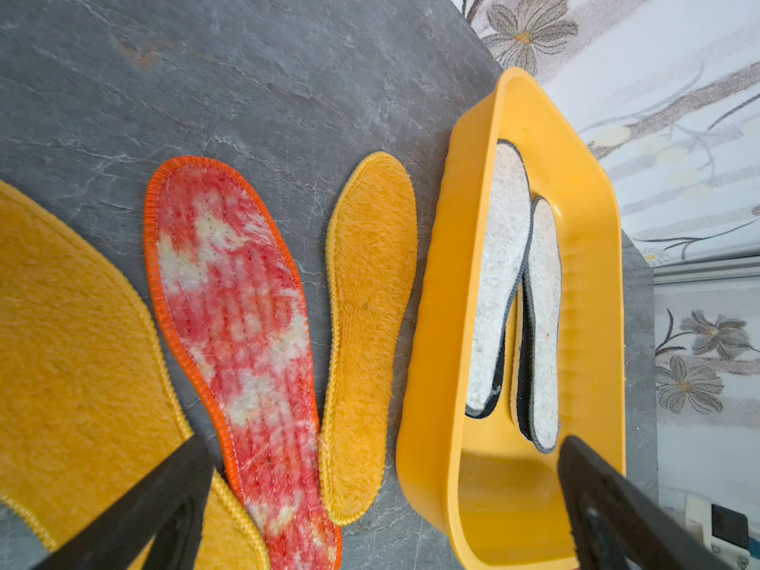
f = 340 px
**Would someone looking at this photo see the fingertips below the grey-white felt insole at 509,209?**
Yes.

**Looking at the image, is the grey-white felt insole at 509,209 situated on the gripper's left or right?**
That's right.

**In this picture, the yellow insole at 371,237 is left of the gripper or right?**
Easy: left.

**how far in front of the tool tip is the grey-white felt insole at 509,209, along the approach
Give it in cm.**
That'd be 25.3 cm.

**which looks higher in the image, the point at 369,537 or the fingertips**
In the image, the fingertips appear higher than the point at 369,537.

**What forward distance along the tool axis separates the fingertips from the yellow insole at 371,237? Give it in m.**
0.165 m in the pointing direction.

